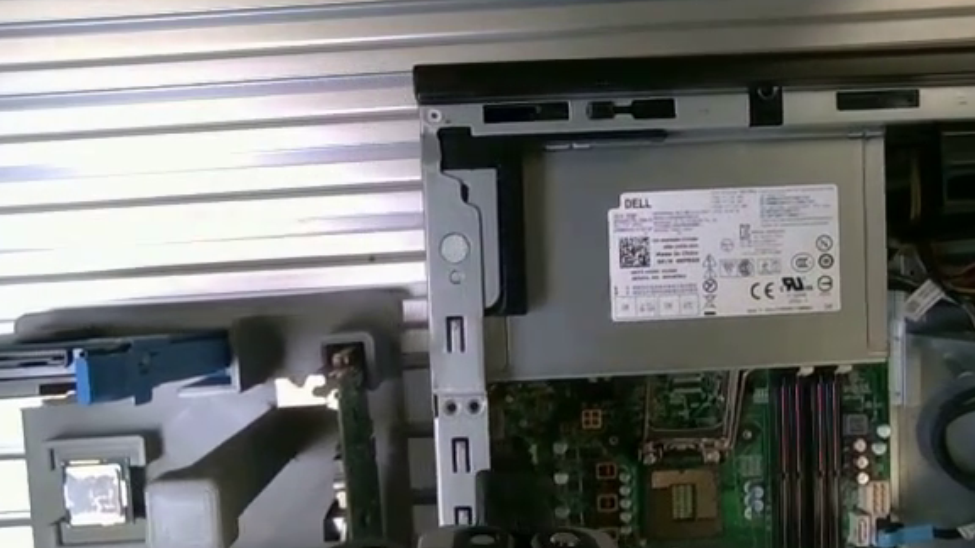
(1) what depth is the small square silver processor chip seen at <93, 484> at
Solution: The small square silver processor chip seen at <93, 484> sits about 364 millimetres away.
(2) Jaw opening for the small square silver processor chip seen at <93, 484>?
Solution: That'd be about 35 millimetres.
